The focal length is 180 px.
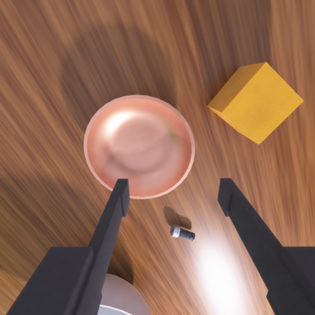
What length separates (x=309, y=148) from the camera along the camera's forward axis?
0.622 ft

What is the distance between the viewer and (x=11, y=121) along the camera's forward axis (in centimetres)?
17.8

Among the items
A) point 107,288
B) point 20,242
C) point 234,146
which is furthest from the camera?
point 20,242

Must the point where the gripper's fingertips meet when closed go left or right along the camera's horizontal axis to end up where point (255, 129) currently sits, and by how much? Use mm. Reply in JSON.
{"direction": "right", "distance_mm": 64}

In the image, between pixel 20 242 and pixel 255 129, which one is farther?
pixel 20 242

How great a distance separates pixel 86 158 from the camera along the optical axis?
0.167 m

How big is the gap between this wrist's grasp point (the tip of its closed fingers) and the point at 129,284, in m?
0.194

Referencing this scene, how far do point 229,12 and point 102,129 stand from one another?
145mm

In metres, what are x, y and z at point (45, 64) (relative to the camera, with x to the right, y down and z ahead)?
(-0.100, -0.083, 0.159)

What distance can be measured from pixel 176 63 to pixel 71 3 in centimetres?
9.6

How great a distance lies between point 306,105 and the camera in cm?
17.2

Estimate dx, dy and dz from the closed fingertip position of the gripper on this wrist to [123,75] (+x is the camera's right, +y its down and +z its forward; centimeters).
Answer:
(-4.3, -9.8, 3.2)

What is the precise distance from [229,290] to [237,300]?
3.2 centimetres

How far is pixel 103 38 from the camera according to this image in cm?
15.1

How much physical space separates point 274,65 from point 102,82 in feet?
0.512

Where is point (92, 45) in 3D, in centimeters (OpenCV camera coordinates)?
(-5.7, -9.6, 15.3)

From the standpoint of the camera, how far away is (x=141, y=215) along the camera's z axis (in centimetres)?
22.4

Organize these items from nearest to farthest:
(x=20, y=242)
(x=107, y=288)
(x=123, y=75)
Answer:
(x=123, y=75), (x=107, y=288), (x=20, y=242)

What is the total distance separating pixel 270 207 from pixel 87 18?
0.274 metres

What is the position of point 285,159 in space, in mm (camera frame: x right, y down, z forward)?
(140, 3, 195)

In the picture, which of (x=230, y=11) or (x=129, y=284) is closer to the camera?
(x=230, y=11)

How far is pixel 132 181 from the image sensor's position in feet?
0.632

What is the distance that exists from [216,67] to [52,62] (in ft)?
0.480

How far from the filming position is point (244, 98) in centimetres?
12.9

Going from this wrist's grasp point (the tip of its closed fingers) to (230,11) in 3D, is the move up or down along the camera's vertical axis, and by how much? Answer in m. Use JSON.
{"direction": "up", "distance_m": 0.142}

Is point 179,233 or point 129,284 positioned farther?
point 129,284

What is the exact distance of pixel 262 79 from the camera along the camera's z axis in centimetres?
12.5
